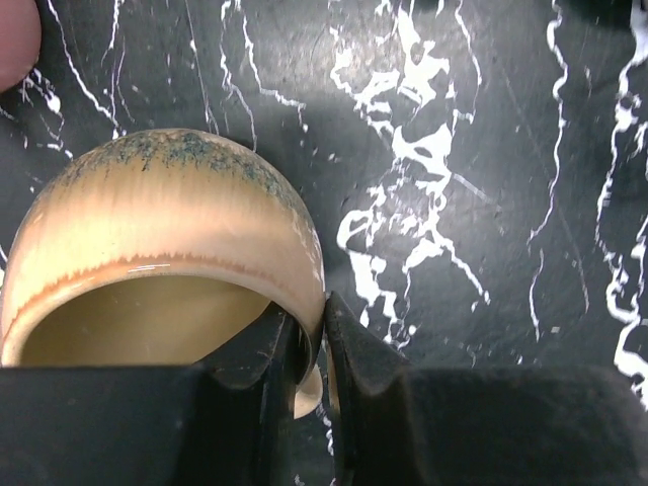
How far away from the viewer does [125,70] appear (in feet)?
0.566

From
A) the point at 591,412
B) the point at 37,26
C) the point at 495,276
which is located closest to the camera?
the point at 591,412

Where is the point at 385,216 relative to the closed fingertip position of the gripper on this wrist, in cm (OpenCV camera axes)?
(3.5, -3.3, 4.6)

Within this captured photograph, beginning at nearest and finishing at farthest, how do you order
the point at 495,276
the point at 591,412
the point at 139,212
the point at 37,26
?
the point at 591,412 → the point at 139,212 → the point at 37,26 → the point at 495,276

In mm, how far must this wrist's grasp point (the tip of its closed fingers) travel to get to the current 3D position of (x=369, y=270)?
62

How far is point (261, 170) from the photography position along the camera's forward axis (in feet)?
0.416

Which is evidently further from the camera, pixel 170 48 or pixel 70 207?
pixel 170 48

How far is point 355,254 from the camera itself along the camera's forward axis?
201 millimetres

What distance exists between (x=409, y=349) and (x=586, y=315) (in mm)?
98

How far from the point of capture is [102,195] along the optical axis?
0.100 metres

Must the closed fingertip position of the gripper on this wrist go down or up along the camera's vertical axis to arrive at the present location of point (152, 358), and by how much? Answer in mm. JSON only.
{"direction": "down", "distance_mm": 25}

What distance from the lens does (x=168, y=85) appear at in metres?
0.175

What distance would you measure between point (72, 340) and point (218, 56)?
127 millimetres

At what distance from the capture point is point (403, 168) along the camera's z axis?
0.188 m

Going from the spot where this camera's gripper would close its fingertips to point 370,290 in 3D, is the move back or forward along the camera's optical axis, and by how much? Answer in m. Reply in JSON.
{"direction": "forward", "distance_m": 0.058}

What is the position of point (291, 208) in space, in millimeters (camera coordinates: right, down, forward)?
(-8, -12, 129)

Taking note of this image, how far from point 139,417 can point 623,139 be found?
0.229m

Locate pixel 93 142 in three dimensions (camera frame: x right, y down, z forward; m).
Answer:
(-0.103, -0.048, 0.182)

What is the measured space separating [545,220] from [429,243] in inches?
2.30

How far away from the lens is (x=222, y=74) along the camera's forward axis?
173 mm

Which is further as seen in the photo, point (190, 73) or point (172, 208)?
point (190, 73)

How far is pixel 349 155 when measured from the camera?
0.185 metres

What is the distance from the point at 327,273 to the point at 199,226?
112 millimetres

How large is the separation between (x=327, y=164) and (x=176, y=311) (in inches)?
3.69

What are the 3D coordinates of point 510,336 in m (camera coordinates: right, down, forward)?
(0.107, 0.050, 0.218)

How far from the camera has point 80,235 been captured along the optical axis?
95 millimetres

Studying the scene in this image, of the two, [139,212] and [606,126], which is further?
[606,126]
